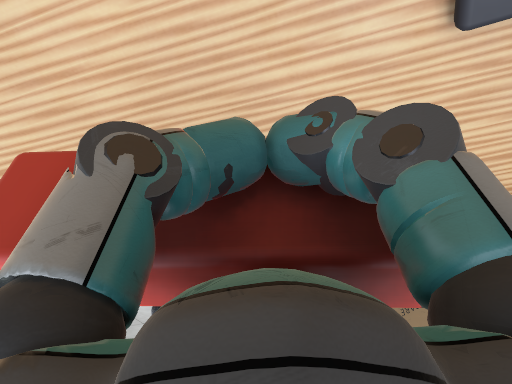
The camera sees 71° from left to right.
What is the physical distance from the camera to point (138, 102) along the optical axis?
0.39m

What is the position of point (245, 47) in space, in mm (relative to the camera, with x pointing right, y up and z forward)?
(-10, 137, 341)

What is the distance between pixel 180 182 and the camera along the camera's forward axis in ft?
0.28

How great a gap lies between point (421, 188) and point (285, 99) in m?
0.33

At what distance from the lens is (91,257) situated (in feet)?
0.20

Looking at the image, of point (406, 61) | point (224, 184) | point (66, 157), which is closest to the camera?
point (224, 184)

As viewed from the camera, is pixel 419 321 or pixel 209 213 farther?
pixel 419 321

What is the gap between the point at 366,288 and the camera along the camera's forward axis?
0.11 m

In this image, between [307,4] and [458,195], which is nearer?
[458,195]

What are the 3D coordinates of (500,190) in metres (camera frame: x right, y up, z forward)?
(0.043, 0.000, 0.064)

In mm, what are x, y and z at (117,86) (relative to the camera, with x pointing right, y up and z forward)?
(-142, 108, 370)

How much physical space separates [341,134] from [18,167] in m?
0.12

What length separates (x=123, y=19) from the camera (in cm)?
31.8

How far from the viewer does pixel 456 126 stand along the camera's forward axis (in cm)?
7.3

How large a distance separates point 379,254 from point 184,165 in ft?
0.19

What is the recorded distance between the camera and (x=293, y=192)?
0.371ft

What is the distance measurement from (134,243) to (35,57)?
359 millimetres

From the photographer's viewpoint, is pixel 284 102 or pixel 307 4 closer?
pixel 307 4

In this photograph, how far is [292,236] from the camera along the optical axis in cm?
10.3

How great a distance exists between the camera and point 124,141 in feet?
0.27

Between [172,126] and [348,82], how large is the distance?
0.653ft

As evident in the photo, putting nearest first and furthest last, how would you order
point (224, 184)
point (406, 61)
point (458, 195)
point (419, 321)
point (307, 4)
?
point (458, 195) < point (224, 184) < point (307, 4) < point (406, 61) < point (419, 321)

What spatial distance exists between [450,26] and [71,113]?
0.39 meters
